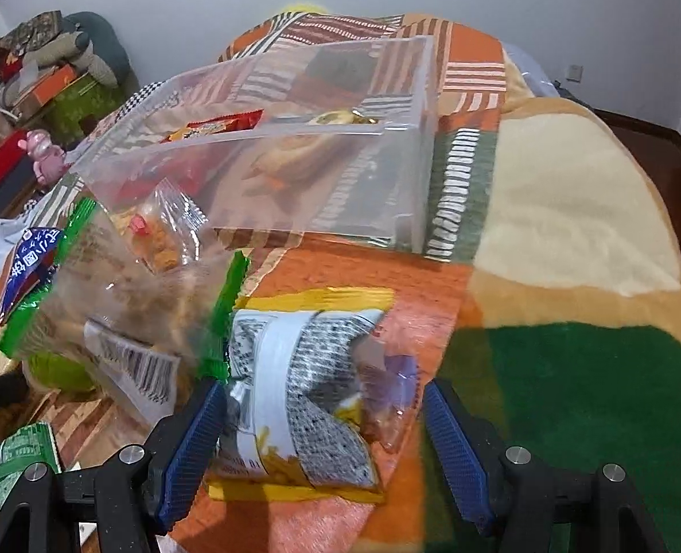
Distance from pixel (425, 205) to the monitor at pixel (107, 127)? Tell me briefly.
I don't see any monitor in this image.
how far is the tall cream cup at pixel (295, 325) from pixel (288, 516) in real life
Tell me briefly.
I can't spot any tall cream cup.
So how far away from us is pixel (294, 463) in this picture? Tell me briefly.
Approximately 3.9 inches.
